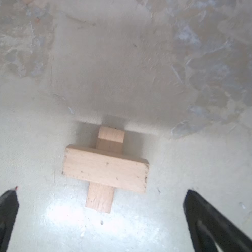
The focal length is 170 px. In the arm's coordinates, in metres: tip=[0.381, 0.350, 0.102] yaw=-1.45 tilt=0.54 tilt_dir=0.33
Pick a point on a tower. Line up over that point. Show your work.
Tower: at (105, 169)
Spot straight below the gripper: (107, 171)
Error right in the image ≈ -0.001 m
Error up in the image ≈ 0.001 m
Image right, in the arm's axes = (cos(yaw), sin(yaw)) = (cos(-1.45), sin(-1.45)) = (0.121, -0.993)
Image up, in the arm's axes = (-sin(yaw), cos(yaw)) = (0.993, 0.121)
Move = error right × image right + error up × image up = -0.001 × (0.121, -0.993) + 0.001 × (0.993, 0.121) = (0.001, 0.001) m
Goal = tip + move = (0.381, 0.350) + (0.001, 0.001) = (0.382, 0.351) m
Distance to move = √(0.001² + 0.001²) = 0.001 m
Already lined up (within 0.02 m)? 0.001 < 0.02, so yes
